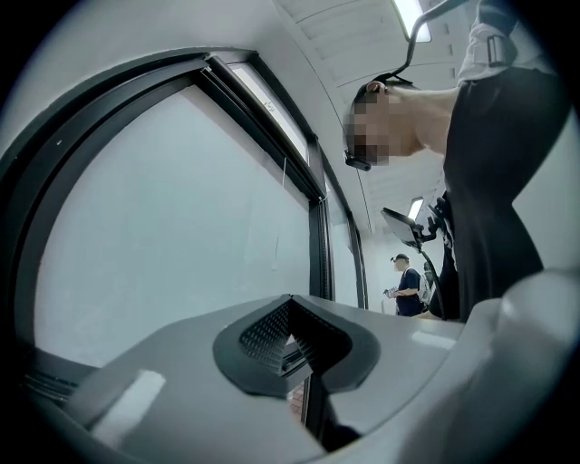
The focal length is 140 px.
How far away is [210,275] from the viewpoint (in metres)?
0.264

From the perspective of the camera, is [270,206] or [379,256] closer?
[270,206]

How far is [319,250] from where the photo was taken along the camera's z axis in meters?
0.702

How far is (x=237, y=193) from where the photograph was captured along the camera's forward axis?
1.239 ft

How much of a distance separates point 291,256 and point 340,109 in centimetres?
134.8

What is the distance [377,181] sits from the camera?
1677 millimetres

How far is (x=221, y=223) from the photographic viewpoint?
0.316m

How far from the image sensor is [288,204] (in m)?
0.620

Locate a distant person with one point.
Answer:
(409,286)

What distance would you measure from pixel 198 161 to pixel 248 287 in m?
0.349

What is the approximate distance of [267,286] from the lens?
0.404 meters

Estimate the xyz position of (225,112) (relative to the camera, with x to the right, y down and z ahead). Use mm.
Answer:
(-228, -414, 365)

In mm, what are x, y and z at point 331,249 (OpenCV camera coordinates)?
(228, 107, 740)

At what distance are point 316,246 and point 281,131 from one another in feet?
1.839

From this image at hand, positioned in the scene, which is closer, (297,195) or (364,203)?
(297,195)

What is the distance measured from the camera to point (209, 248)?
0.276 meters

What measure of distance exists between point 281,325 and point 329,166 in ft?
5.701
